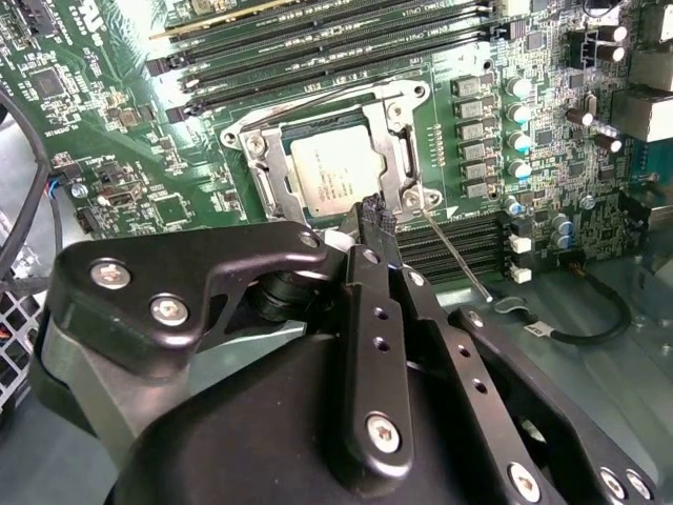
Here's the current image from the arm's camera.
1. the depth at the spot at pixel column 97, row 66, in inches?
7.4 inches.
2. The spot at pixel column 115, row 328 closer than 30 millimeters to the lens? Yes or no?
No.
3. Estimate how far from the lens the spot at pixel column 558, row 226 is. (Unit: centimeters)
22.4 centimeters.
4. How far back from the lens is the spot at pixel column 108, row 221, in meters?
0.229 meters.
